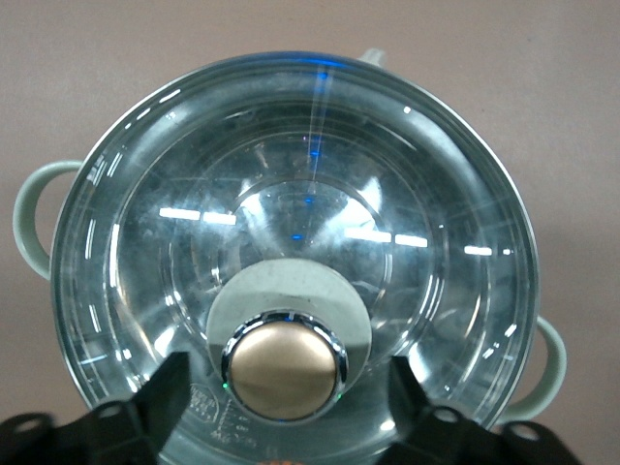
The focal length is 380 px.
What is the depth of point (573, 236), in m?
0.310
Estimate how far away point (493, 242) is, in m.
0.181
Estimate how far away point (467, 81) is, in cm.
29.2
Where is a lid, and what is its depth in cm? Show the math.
Position in the image: (401, 228)
Edges: (52, 258), (535, 258)
Apparent size = 535 - 52 = 483 px
Actual size ≈ 22.9 cm
Distance = focal length × actual size / apparent size = 380 × 22.9 / 483 = 18.0 cm
